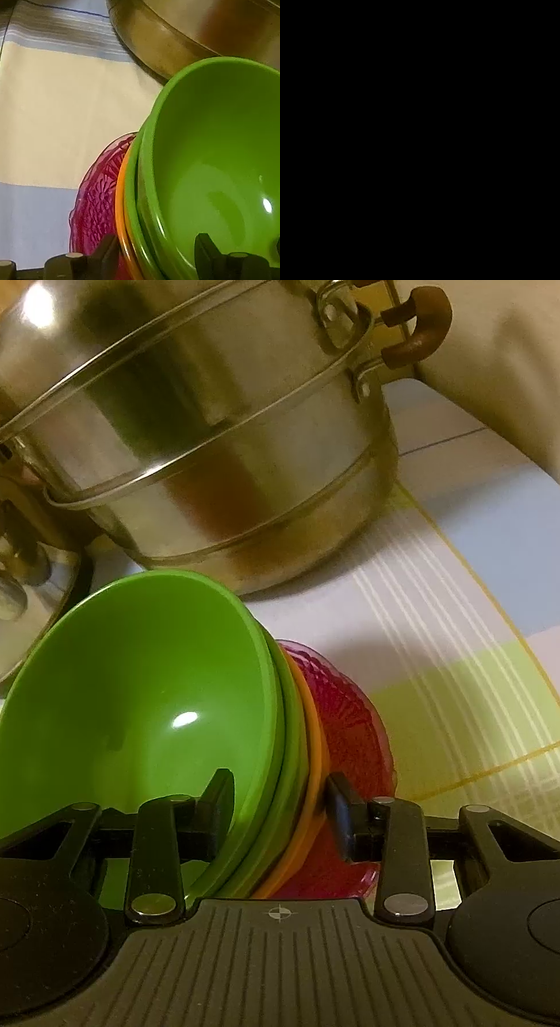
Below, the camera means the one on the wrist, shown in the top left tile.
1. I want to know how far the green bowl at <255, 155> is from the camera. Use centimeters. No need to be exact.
Somewhere near 21 centimeters.
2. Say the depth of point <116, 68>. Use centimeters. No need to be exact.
Point <116, 68> sits about 34 centimeters away.
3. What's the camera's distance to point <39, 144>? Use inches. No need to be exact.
11 inches.
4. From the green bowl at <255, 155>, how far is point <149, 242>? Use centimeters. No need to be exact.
My estimate is 11 centimeters.
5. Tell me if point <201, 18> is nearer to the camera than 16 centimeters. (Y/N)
N
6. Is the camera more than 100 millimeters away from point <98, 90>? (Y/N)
Y
